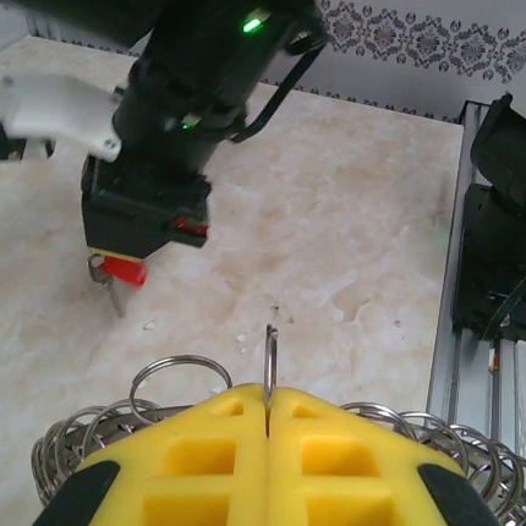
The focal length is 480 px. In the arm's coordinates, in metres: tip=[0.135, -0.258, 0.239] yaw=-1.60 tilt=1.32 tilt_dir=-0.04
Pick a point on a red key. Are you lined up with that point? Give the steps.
Red key: at (118, 269)
Going straight down, the gripper lands: below the picture
Gap right in the picture ~ -0.097 m
Gap up in the picture ~ 0.187 m
Picture right, in the arm's axes = (cos(yaw), sin(yaw)) = (cos(-1.60), sin(-1.60)) = (-0.029, -1.000)
Picture up, in the arm's axes = (-sin(yaw), cos(yaw)) = (1.000, -0.029)
Move = gap right * picture right + gap up * picture up = -0.097 * (-0.029, -1.000) + 0.187 * (1.000, -0.029) = (0.190, 0.092) m
New position = tip + move = (0.135, -0.258) + (0.190, 0.092) = (0.325, -0.166) m
Distance to move = sqrt(0.190**2 + 0.092**2) = 0.211 m
Lined up (within 0.02 m)? 0.211 >= 0.02, so no
